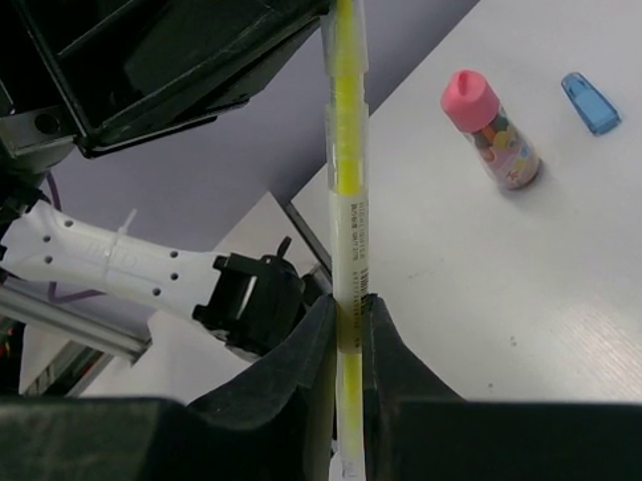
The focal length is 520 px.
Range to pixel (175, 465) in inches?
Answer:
1.4 in
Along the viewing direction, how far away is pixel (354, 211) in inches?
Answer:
5.0 in
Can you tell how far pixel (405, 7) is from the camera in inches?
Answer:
27.2 in
